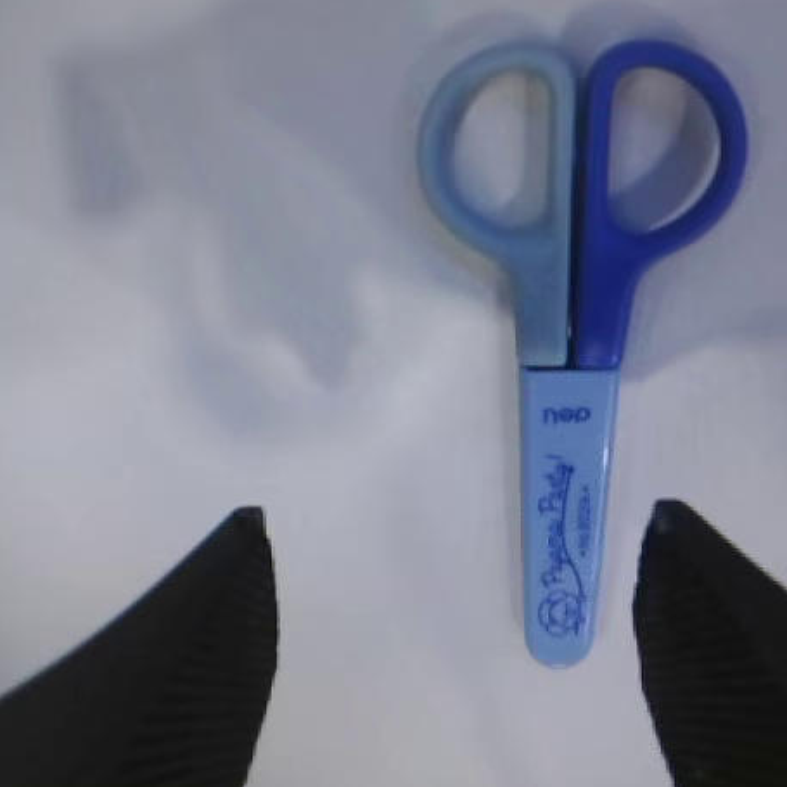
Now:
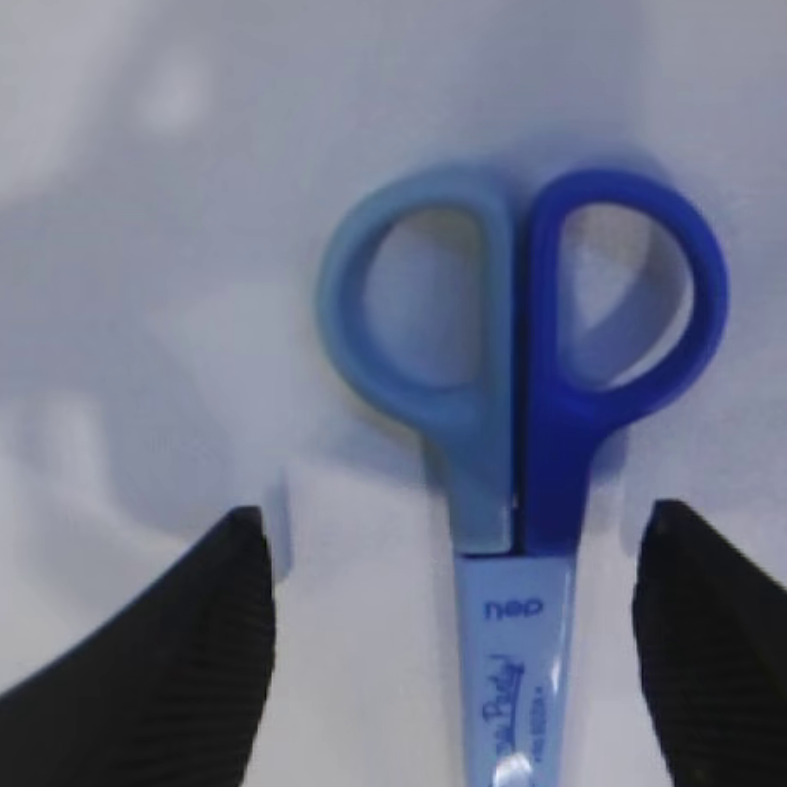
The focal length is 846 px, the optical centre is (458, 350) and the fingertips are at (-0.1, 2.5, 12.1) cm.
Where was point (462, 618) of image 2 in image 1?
[524, 421]
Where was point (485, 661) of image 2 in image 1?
[541, 460]
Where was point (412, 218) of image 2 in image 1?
[496, 81]
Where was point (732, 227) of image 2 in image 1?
[754, 96]
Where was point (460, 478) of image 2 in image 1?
[526, 301]
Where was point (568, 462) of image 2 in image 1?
[614, 292]
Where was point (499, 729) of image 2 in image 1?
[551, 522]
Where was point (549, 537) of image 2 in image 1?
[597, 353]
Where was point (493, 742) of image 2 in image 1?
[547, 535]
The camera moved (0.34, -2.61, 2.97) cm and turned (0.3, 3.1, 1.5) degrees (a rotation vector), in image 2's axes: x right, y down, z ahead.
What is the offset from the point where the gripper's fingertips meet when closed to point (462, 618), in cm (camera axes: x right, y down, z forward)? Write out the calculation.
In image 1: (524, 421)
Lens distortion: small
Without the rotation = (524, 421) rotated by (-0.3, -3.1, -1.5) degrees = (480, 424)
Parallax in y = 424 - 618 = -194 px
Pixels from centre = 424 - 350 = 74 px
Depth = (focal length * move down - pixels from centre * move ahead) / parallax = (846 * (-2.61) - 74 * 2.97) / (-194) = (-2208.06 - 219.78) / (-194) = -2427.84 / (-194) = 12.5 cm
Right of the camera = (x - centre x) * depth / focal length = (462 - 458) * 12.5 / 846 = 0.1 cm
Down from the camera = (y - centre y) * depth / focal length = (618 - 350) * 12.5 / 846 = 4.0 cm
From the fingertips = (right, down, depth) - fingertips = (0.1, 4.0, 12.5) - (-0.1, 2.5, 12.1) = (0.2, 1.5, 0.4) cm
Would the fingertips close on that exact spot? maybe
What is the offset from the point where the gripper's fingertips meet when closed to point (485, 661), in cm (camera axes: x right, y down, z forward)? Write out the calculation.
In image 1: (541, 460)
Lens distortion: small
Without the rotation = (541, 460) rotated by (-0.3, -3.1, -1.5) degrees = (498, 462)
Parallax in y = 462 - 661 = -199 px
Pixels from centre = 462 - 350 = 112 px
Depth = (focal length * move down - pixels from centre * move ahead) / parallax = (846 * (-2.61) - 112 * 2.97) / (-199) = (-2208.06 - 332.64) / (-199) = -2540.7 / (-199) = 12.8 cm
Right of the camera = (x - centre x) * depth / focal length = (485 - 458) * 12.8 / 846 = 0.4 cm
Down from the camera = (y - centre y) * depth / focal length = (661 - 350) * 12.8 / 846 = 4.7 cm
From the fingertips = (right, down, depth) - fingertips = (0.4, 4.7, 12.8) - (-0.1, 2.5, 12.1) = (0.5, 2.2, 0.7) cm
Would the fingertips close on that exact spot? no
